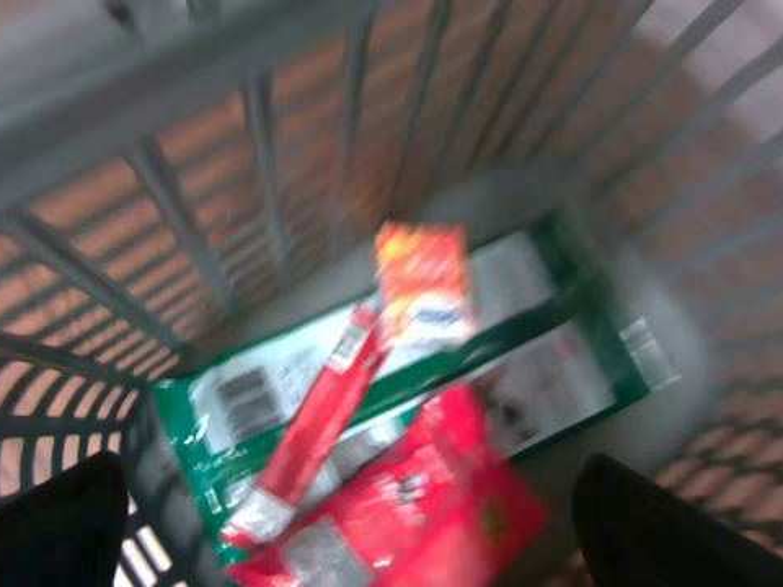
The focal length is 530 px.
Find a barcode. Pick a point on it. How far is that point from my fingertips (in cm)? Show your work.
Where the fingertips would meet: at (341, 481), depth ≈ 9.5 cm
Barcode: at (247, 392), depth ≈ 32.6 cm
Forward = object depth - fingertip depth = 32.6 - 9.5 = 23.1 cm
Right of the fingertips ≈ -6.0 cm
Down from the fingertips ≈ 2.6 cm
Total distance = sqrt(forward^2 + right^2 + down^2) = sqrt(23.1^2 + (-6.0)^2 + 2.6^2) = 24.0 cm
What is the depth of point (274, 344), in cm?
33.7
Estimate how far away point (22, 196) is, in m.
0.131
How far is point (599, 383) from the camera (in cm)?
35.4
